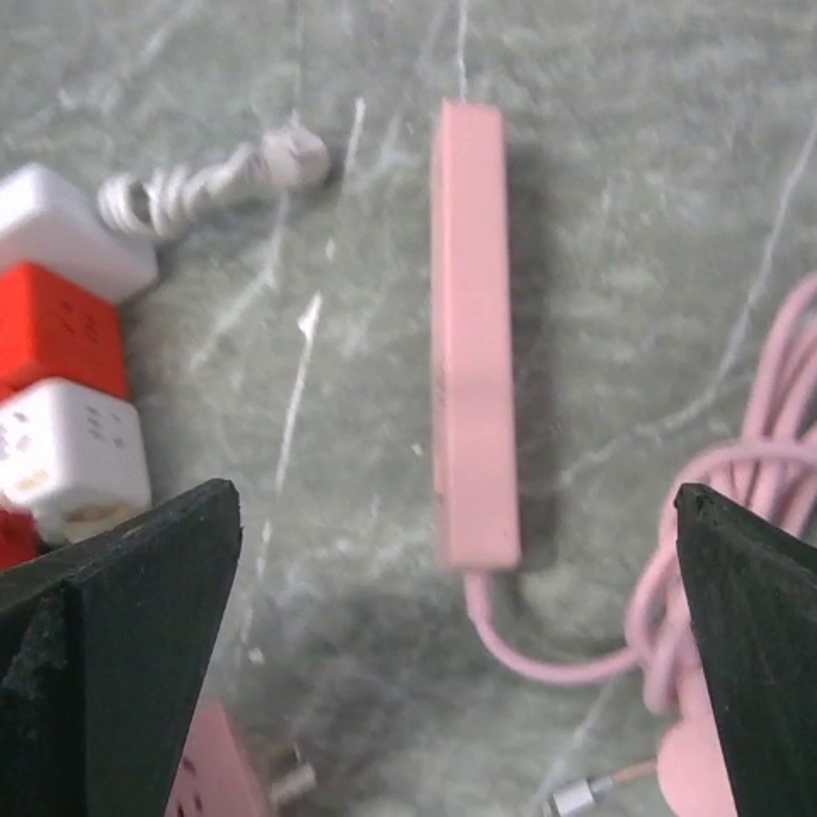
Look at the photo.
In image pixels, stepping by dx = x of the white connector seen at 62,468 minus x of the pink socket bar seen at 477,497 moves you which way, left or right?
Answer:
left
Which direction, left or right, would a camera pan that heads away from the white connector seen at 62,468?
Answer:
right
